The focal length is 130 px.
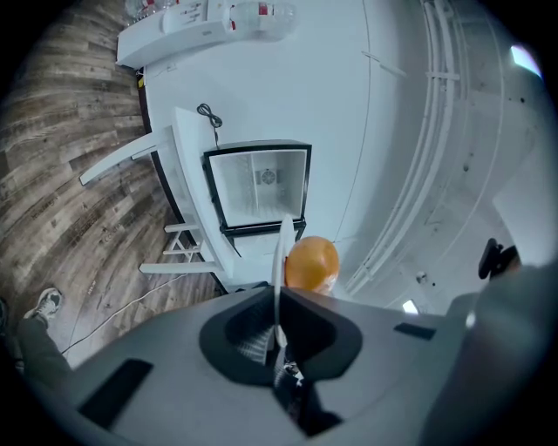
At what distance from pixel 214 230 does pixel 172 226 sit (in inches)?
34.14

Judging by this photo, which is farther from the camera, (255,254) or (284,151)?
(255,254)

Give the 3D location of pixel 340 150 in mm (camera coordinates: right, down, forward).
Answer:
(628, -742, 1176)

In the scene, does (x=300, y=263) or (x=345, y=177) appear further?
(x=345, y=177)

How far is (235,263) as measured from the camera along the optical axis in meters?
1.96

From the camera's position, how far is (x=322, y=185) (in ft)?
4.58

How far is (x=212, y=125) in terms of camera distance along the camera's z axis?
0.60m

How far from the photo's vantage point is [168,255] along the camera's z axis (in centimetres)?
108.1

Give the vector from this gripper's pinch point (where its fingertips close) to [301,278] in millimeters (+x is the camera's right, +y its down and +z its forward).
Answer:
(17, 9, 29)

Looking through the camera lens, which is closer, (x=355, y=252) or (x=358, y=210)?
(x=358, y=210)

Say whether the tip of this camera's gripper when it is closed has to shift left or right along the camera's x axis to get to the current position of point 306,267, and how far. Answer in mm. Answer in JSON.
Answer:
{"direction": "right", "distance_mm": 22}

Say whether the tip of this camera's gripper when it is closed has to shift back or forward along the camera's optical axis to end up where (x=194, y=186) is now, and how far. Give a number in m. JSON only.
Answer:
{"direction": "forward", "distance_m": 0.330}

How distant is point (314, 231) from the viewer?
72.01 inches

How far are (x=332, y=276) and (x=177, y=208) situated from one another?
5.298 feet

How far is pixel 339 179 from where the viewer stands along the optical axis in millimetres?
1390

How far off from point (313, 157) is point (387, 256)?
177.6cm

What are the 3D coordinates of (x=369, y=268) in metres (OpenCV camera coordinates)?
(1.619, 0.835, 2.022)

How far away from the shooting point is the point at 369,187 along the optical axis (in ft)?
4.96

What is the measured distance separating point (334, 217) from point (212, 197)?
1.57 m

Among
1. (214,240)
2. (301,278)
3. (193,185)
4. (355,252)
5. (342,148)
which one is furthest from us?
(355,252)

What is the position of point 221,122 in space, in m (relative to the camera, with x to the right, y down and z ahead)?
(-0.341, -0.589, 0.624)

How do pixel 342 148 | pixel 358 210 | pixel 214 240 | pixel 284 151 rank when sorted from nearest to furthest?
pixel 284 151
pixel 214 240
pixel 342 148
pixel 358 210

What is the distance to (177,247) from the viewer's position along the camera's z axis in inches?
46.98

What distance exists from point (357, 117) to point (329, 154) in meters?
0.50

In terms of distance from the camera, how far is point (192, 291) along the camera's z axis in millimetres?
1378

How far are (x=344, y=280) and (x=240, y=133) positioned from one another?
3.53 meters

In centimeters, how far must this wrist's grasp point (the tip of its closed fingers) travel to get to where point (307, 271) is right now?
3.7
